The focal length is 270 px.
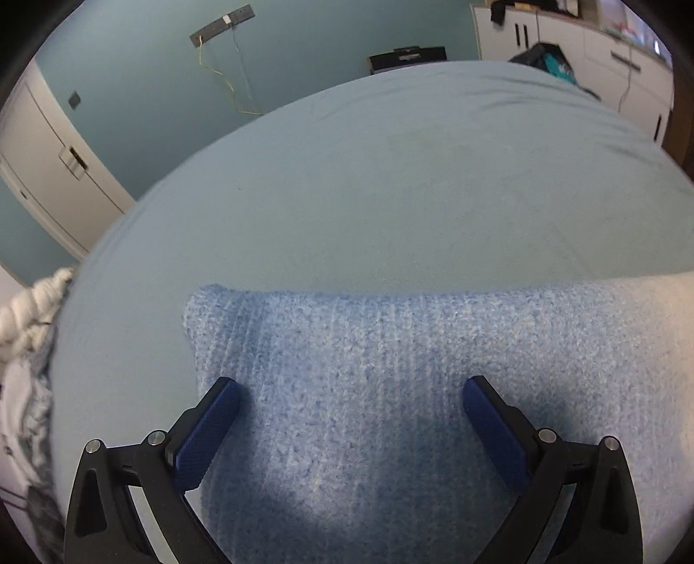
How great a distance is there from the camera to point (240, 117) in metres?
1.206

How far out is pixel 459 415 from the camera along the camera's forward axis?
11.0cm

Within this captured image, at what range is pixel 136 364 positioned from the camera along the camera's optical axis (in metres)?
0.219

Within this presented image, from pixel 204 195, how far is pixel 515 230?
404mm

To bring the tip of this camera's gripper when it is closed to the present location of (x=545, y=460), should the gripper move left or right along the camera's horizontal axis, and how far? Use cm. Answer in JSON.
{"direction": "right", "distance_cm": 5.7}

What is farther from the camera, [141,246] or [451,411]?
[141,246]

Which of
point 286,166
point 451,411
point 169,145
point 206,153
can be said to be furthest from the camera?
point 169,145

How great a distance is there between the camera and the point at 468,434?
4.09 inches

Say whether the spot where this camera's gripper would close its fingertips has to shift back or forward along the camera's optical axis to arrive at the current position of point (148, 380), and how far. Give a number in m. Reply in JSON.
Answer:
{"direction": "forward", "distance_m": 0.071}

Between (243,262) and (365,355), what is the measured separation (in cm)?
15.3

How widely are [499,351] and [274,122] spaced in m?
0.517

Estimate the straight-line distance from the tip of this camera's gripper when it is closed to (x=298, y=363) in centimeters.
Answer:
2.7

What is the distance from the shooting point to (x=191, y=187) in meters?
0.394

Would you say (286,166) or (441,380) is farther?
(286,166)

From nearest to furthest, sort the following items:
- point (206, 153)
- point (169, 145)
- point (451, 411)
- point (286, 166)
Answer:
point (451, 411) < point (286, 166) < point (206, 153) < point (169, 145)

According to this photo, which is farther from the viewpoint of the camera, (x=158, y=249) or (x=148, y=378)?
(x=158, y=249)

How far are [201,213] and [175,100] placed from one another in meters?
1.458

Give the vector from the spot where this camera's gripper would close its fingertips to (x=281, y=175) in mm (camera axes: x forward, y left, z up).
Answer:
(156, 80, 181)

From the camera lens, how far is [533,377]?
0.355 ft

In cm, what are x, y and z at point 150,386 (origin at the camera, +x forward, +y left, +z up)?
(19.7, 19.3, -8.4)

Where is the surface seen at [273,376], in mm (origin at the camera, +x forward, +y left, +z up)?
(134, 40, -41)

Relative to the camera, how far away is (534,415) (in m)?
0.100

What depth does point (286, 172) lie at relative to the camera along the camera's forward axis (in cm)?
28.8

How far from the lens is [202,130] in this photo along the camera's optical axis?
119.4 cm

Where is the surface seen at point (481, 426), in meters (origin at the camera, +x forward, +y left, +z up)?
(0.093, -0.055, -0.053)

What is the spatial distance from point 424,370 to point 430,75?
525 mm
